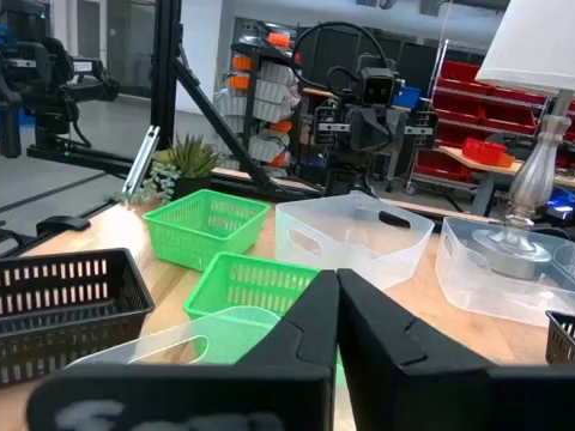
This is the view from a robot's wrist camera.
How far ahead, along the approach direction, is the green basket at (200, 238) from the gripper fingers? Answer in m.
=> 0.307 m.
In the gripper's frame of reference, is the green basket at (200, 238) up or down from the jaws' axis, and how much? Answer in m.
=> Down by 0.120 m.
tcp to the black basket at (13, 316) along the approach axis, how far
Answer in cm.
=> 18.7 cm.
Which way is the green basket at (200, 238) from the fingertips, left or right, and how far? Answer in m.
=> Left by 0.119 m.
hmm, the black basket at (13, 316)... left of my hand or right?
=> Left.
